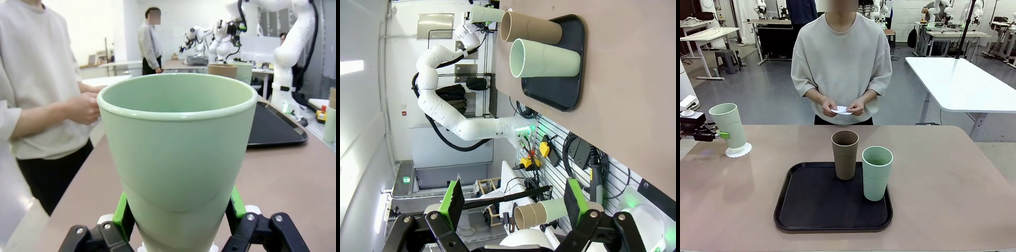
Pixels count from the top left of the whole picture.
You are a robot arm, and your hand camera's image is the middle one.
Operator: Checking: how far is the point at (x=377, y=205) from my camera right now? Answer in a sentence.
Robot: The point at (x=377, y=205) is at a depth of 277 centimeters.
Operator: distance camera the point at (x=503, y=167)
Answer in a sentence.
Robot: The point at (x=503, y=167) appears at a camera distance of 136 centimeters.
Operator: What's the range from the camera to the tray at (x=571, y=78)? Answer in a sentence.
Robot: The range from the camera to the tray at (x=571, y=78) is 47 centimeters.
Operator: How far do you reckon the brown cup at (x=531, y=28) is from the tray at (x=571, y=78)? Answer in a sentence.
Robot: The vector from the brown cup at (x=531, y=28) to the tray at (x=571, y=78) has a length of 17 centimeters.
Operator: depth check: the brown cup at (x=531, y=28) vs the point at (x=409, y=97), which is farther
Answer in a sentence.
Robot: Comparing the brown cup at (x=531, y=28) with the point at (x=409, y=97), the object at greater depth is the point at (x=409, y=97).
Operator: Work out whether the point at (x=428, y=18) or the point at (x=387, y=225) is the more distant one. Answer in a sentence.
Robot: Depth comparison of the point at (x=428, y=18) and the point at (x=387, y=225): the farther is the point at (x=428, y=18).
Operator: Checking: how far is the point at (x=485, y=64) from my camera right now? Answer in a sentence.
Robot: The estimated depth of the point at (x=485, y=64) from the camera is 418 centimeters.
